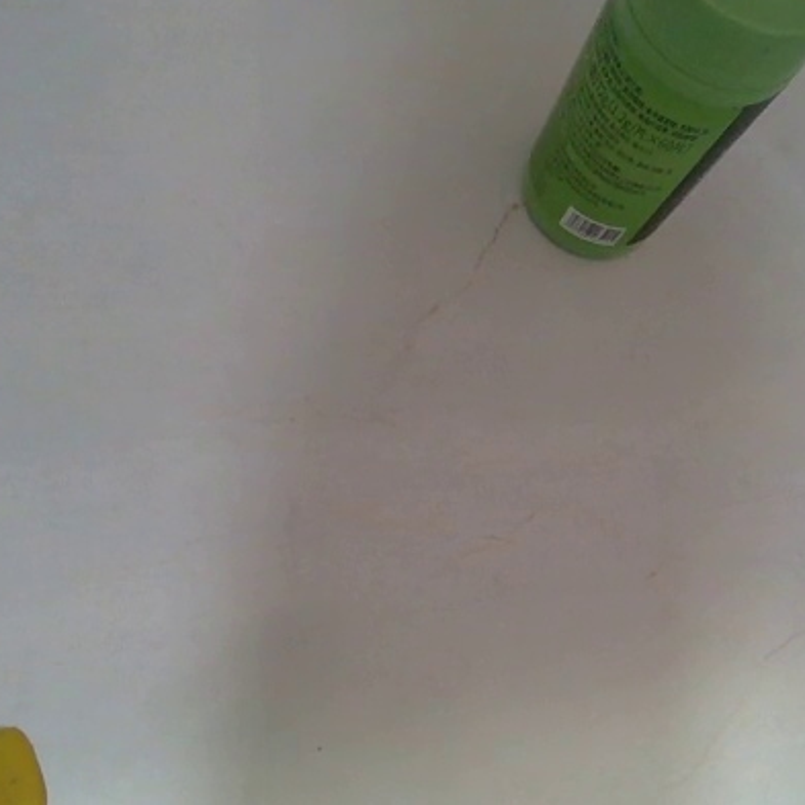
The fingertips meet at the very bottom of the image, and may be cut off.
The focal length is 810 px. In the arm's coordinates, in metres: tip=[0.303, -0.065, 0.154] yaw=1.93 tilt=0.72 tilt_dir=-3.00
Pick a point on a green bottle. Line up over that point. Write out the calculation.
Green bottle: at (685, 58)
Spot straight below the gripper: (350, 716)
Gap right in the image ≈ 0.065 m
Gap up in the image ≈ 0.143 m
Image right, in the arm's axes = (cos(yaw), sin(yaw)) = (cos(1.93), sin(1.93)) = (-0.352, 0.936)
Image up, in the arm's axes = (-sin(yaw), cos(yaw)) = (-0.936, -0.352)
Move = gap right · image right + gap up · image up = 0.065 · (-0.352, 0.936) + 0.143 · (-0.936, -0.352) = (-0.157, 0.011) m
Target = tip + move = (0.303, -0.065) + (-0.157, 0.011) = (0.146, -0.054) m
Distance to move = √((-0.157)² + 0.011²) = 0.157 m
Lined up to begin with (within 0.02 m)? 0.157 ≥ 0.02, so no
